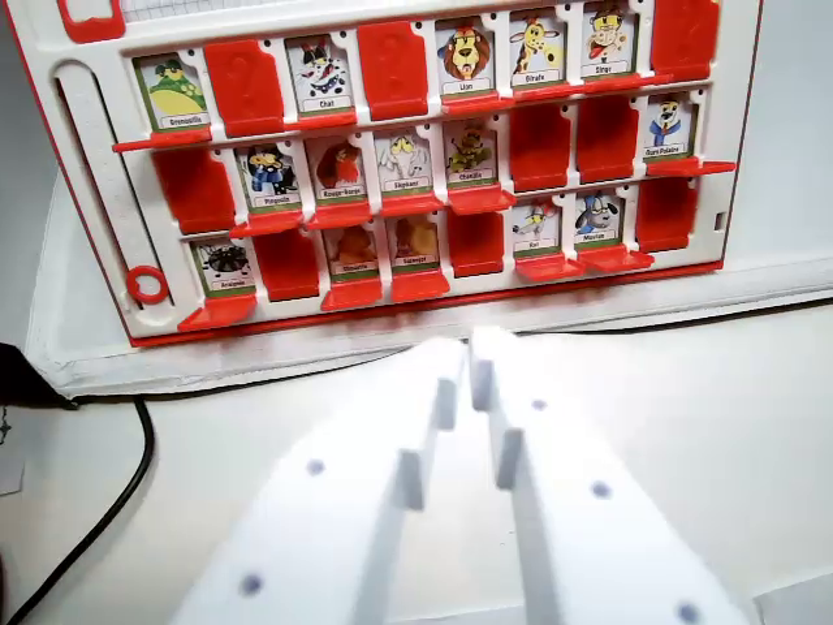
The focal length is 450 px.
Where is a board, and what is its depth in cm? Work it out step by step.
Pixel: (98, 169)
Endpoints: (64, 173), (737, 173)
Apparent span = 737 − 64 = 673 px
Actual span ≈ 31.6 cm
Distance from the camera = focal length × actual span ÷ apparent span = 450 × 31.6 ÷ 673 = 21.1 cm
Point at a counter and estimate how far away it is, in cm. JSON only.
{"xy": [729, 392], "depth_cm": 23.9}
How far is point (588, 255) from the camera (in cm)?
23.3
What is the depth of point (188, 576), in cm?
20.9
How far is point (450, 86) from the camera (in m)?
0.205
